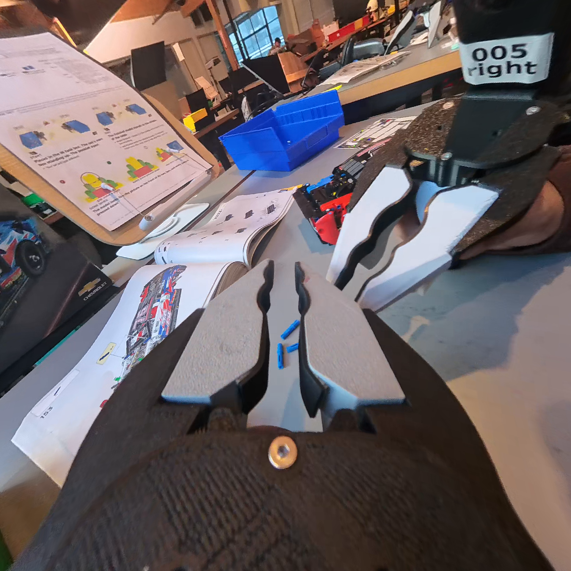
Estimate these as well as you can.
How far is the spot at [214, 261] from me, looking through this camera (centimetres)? 35.2 cm
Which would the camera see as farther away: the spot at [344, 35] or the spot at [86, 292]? The spot at [344, 35]
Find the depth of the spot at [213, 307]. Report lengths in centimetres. 9.5 cm
